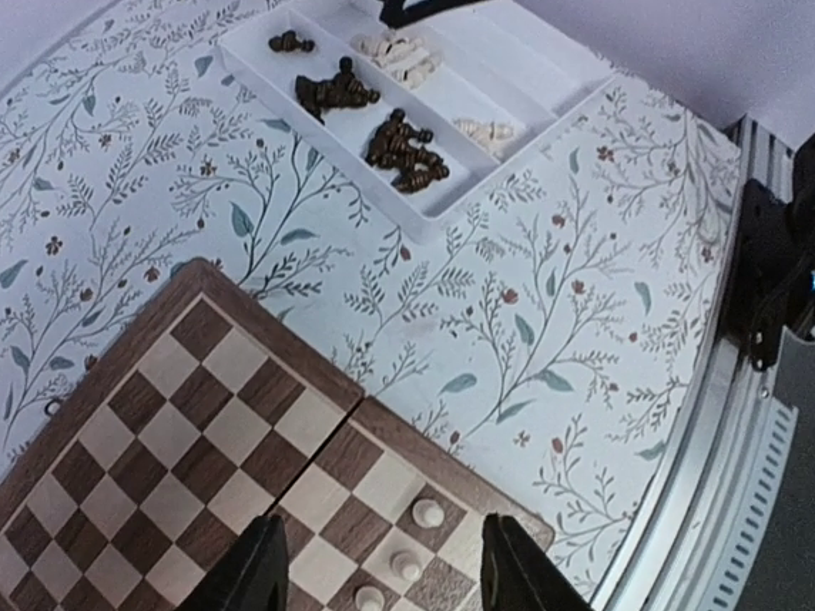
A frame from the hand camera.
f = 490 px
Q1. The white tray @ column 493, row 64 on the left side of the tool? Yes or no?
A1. no

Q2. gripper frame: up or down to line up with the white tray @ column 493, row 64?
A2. up

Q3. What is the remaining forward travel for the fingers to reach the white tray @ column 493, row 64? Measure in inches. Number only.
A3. 16.3

